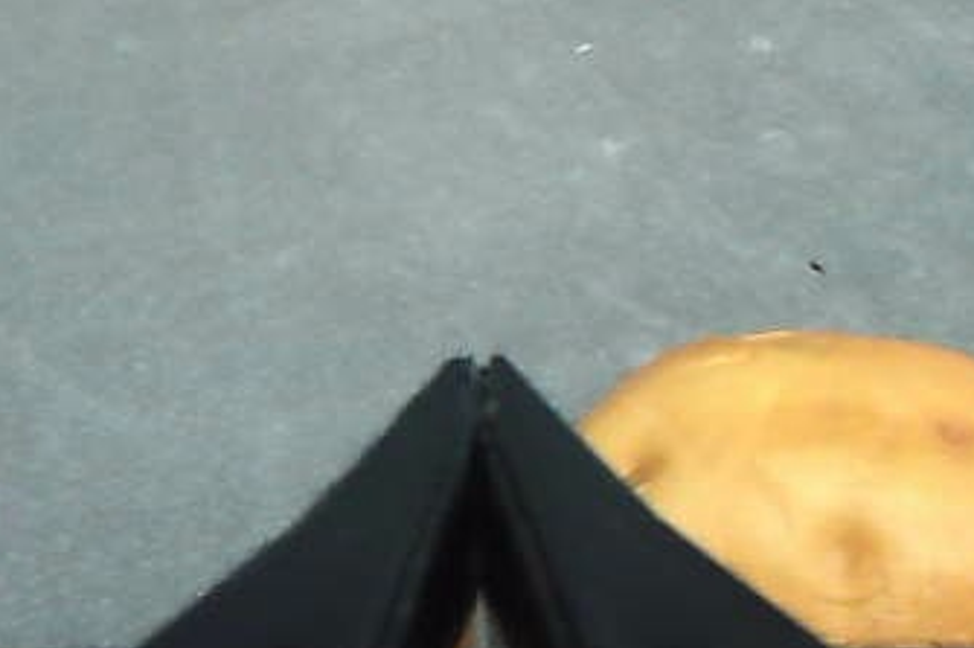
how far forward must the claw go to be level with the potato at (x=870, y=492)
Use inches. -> Estimated 2in.
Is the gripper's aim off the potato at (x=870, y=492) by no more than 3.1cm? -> No.
